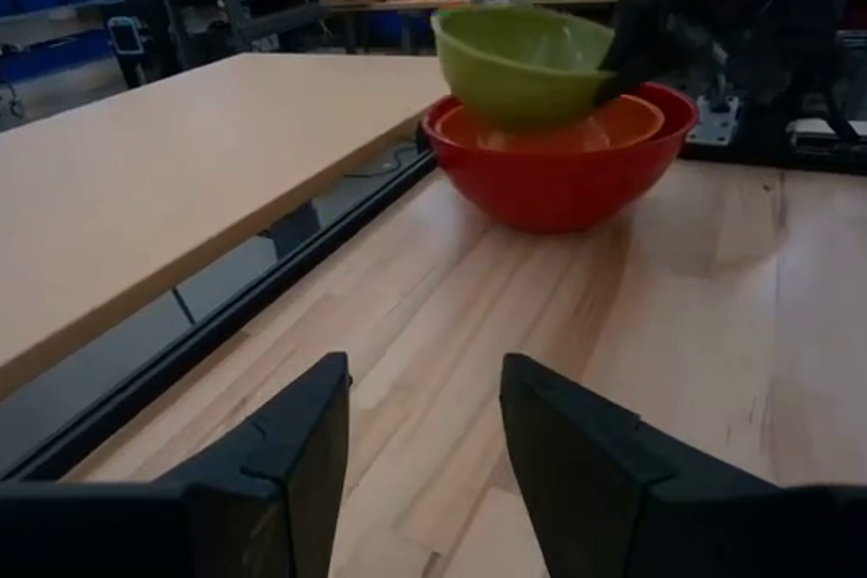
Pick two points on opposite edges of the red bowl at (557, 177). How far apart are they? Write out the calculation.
True span ≈ 21.2 cm
Opposite edges: (442, 168), (679, 153)
Span in the image = √((679 - 442)² + (168 - 153)²) = 237 px
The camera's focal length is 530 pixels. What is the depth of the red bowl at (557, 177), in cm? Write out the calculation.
Distance from the camera = focal length × true span / span in the image = 530 × 21.2 / 237 = 47.4 cm
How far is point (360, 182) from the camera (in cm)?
71.2
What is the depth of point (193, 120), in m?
0.937
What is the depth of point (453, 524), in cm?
29.4
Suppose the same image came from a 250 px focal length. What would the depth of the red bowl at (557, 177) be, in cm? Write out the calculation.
Distance from the camera = focal length × true span / span in the image = 250 × 21.2 / 237 = 22.4 cm
